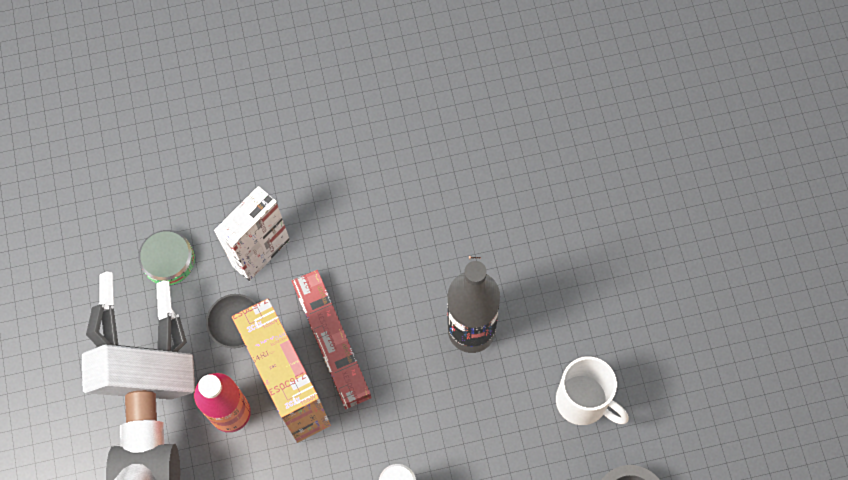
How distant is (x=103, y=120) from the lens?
7.112 ft

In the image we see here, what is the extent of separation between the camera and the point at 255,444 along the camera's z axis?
1.98 meters

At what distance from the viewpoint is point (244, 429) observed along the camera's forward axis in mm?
1991

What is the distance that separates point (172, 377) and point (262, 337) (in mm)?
160

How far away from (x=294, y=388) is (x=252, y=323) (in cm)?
11.4

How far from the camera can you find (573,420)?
1.97 metres

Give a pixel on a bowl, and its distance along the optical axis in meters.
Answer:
(224, 322), 2.044 meters

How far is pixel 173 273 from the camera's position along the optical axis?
2039mm

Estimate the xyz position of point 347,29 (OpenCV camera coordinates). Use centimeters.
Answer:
(-13.1, -36.2, 221.6)

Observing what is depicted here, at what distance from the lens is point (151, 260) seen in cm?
204.7

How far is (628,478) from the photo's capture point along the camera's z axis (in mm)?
1938

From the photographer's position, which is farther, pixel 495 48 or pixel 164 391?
pixel 495 48

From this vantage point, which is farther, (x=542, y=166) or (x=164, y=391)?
(x=542, y=166)

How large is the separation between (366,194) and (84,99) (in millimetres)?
511

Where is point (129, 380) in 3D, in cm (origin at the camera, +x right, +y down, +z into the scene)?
(-41.7, 19.9, 182.5)

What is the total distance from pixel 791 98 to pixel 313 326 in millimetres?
884

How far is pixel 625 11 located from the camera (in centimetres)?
221.8

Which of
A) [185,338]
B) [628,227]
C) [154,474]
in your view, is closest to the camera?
[154,474]
